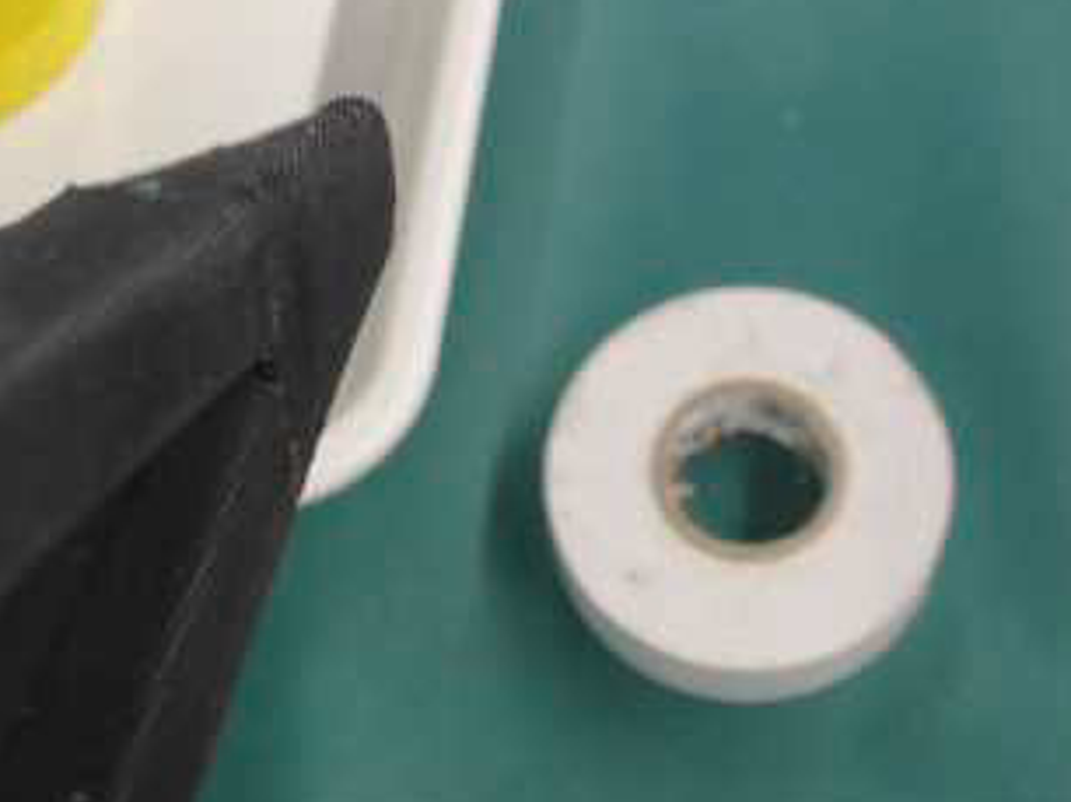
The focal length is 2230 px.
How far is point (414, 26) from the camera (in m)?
0.468
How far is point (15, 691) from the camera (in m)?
0.129
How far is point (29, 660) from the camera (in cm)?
13.0
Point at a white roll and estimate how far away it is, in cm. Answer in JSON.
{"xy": [726, 618], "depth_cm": 40.0}
